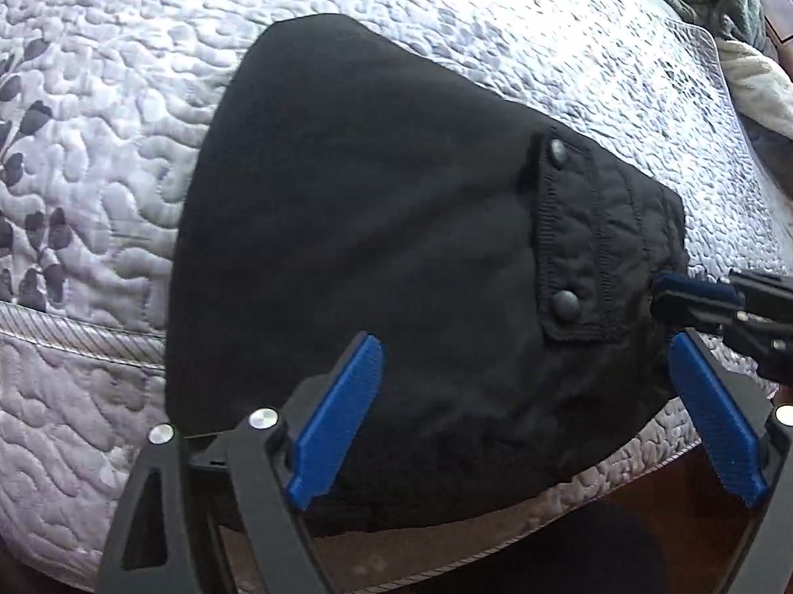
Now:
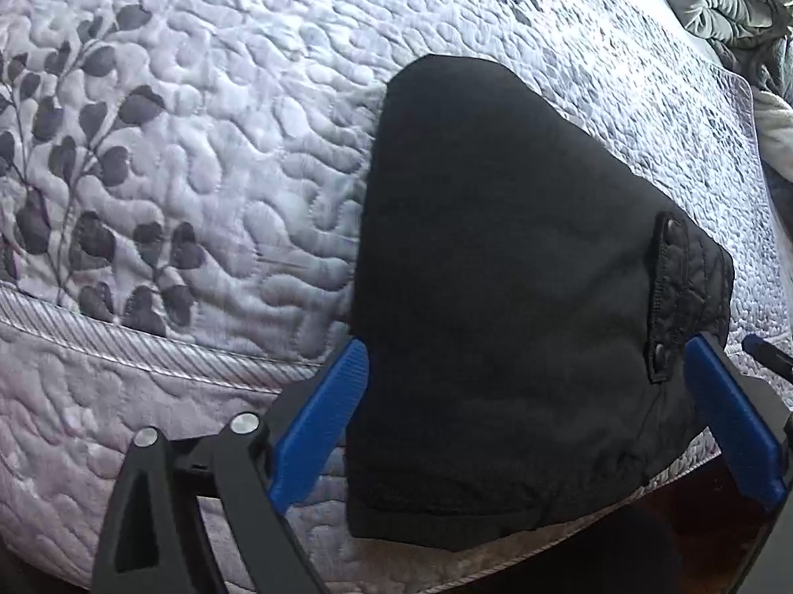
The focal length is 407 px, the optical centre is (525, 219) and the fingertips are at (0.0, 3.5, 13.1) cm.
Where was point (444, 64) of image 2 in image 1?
[286, 26]
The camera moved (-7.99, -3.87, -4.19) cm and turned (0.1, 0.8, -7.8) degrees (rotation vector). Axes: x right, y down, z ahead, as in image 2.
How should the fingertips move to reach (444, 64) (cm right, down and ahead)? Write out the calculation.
Match in image 1: (286, 26)
Lens distortion: too large to triangulate
Depth ≈ 22.5 cm
Right of the camera ≈ -4.8 cm
Down from the camera ≈ -9.2 cm
From the fingertips = (right, down, depth) − fingertips = (-4.8, -9.2, 22.5) − (0.0, 3.5, 13.1) = (-4.8, -12.7, 9.4) cm
Between the fingers? no
